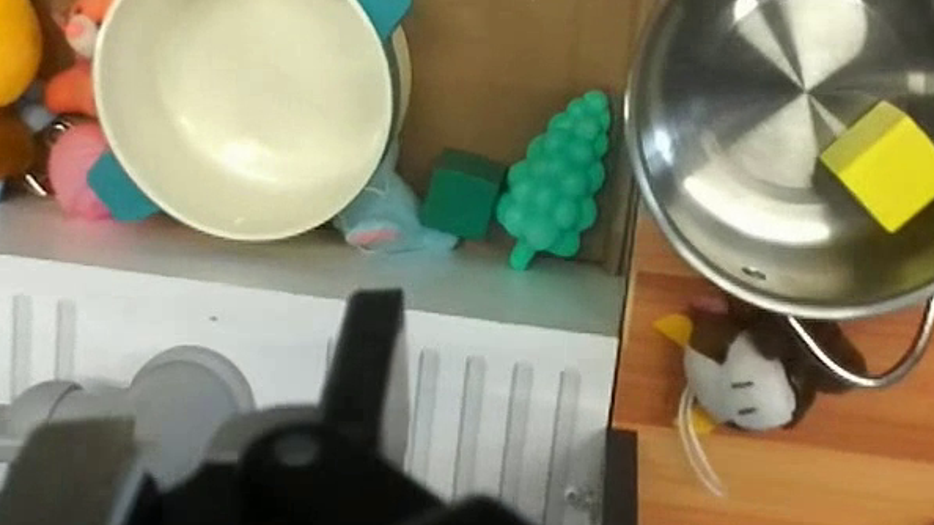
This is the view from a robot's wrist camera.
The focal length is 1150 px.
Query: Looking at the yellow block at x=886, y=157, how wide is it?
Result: 3.1 centimetres
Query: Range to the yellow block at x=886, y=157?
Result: 39.5 centimetres
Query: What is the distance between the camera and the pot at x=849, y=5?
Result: 41.2 centimetres
